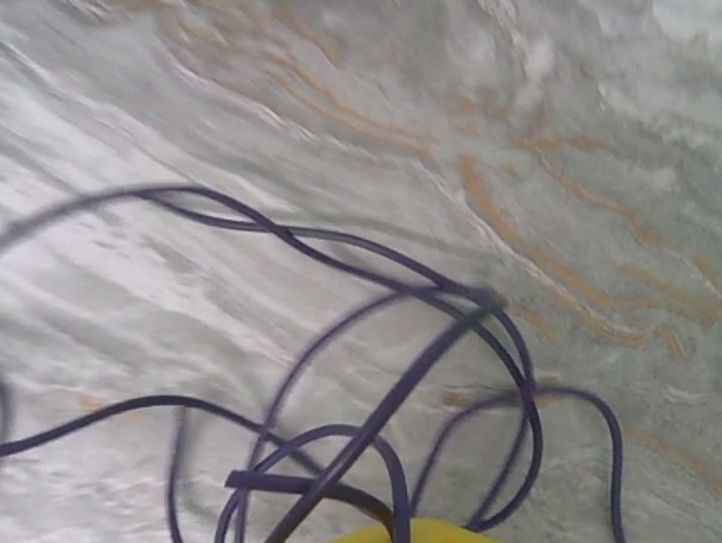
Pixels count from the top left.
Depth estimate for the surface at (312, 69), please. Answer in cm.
Estimated at 14.3cm.
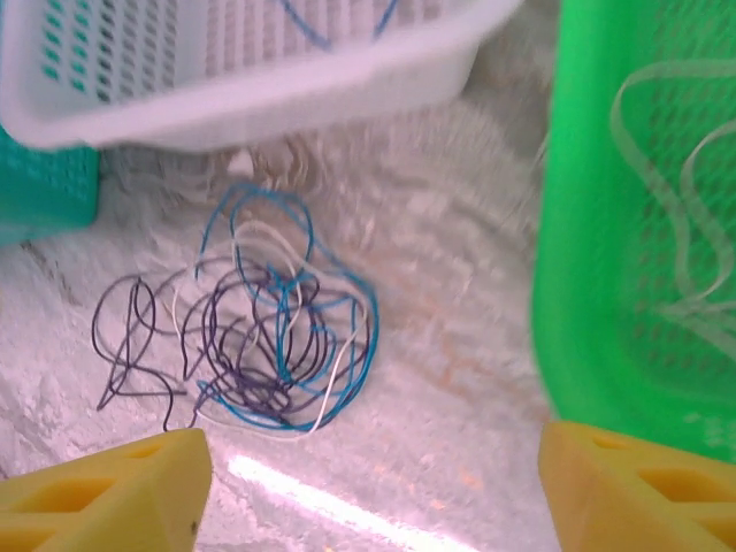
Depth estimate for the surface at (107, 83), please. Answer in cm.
Estimated at 26.9cm.
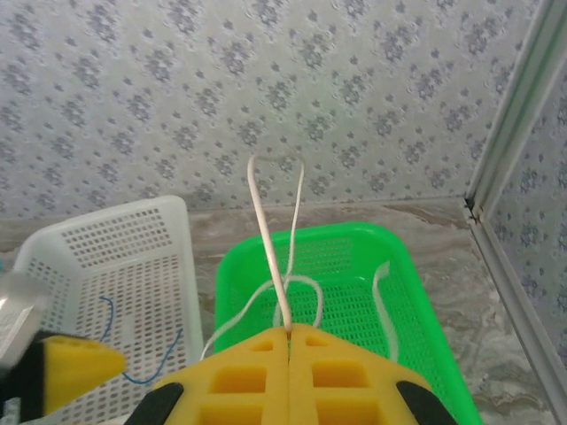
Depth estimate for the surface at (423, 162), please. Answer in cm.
Estimated at 63.5cm.
